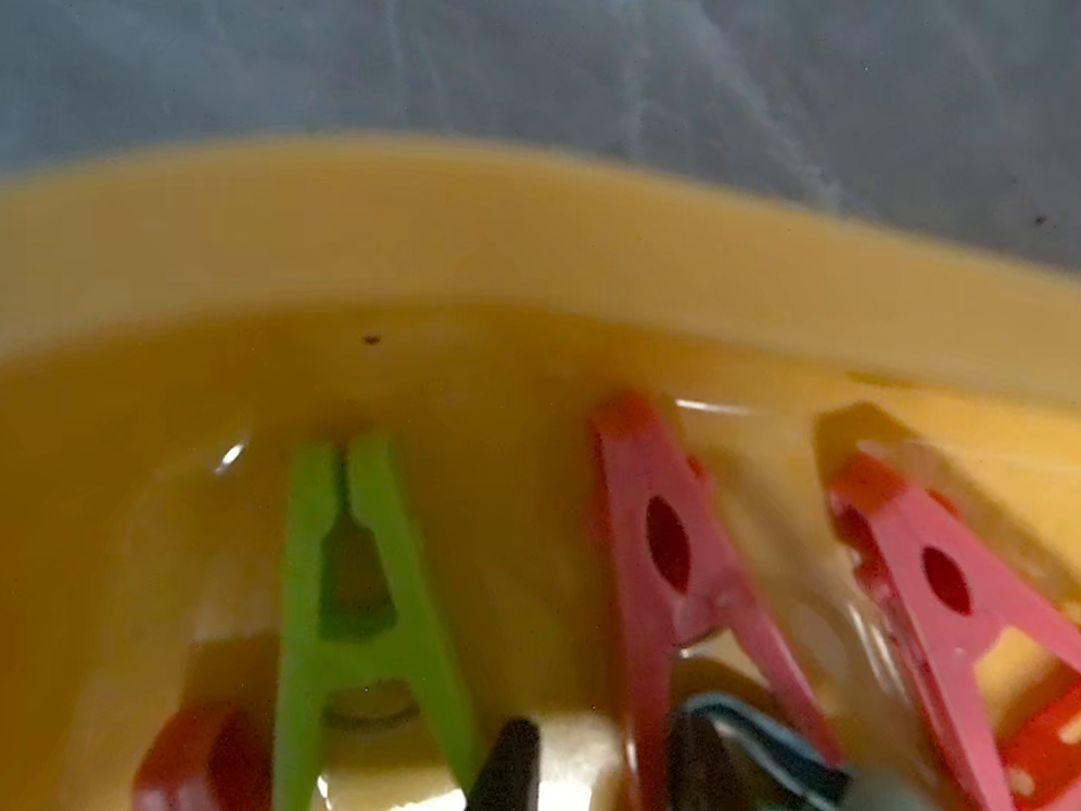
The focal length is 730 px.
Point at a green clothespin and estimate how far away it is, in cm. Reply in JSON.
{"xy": [352, 647], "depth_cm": 8.3}
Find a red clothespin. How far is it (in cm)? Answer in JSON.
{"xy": [685, 588], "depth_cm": 9.3}
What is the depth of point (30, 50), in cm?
8.2
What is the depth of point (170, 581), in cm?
8.5
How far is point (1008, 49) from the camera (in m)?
0.105
